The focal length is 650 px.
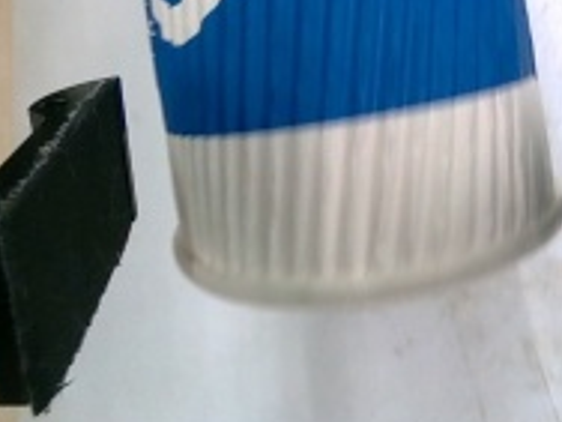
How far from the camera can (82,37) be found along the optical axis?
0.256 metres

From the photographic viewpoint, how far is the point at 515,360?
0.213m

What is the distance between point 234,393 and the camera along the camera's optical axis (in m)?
0.210

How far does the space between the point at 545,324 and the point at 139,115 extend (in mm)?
162

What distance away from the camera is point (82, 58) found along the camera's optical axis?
25.2 centimetres

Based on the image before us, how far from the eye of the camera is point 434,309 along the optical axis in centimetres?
21.9

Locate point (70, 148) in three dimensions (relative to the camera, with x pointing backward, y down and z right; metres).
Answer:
(-0.087, -0.008, -0.028)

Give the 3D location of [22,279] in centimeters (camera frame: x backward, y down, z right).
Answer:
(-7.6, 0.8, -2.9)

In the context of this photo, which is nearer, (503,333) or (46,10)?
(503,333)

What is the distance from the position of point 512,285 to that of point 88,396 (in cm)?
14.3

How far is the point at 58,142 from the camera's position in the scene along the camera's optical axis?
0.085 metres

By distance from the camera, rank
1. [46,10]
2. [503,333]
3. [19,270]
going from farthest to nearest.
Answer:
[46,10]
[503,333]
[19,270]

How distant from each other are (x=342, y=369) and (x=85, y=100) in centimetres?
14.3

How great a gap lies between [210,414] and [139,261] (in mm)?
55

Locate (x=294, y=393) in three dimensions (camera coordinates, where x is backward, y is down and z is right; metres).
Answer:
(-0.210, 0.057, 0.005)

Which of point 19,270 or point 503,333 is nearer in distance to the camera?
point 19,270

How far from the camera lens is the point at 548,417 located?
0.207m

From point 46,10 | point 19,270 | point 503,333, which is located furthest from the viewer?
point 46,10

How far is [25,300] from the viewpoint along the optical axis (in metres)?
0.077

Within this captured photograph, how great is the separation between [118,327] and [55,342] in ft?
0.446

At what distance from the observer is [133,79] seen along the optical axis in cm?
24.9

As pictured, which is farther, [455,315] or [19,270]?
[455,315]

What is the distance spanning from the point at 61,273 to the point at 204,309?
0.136m
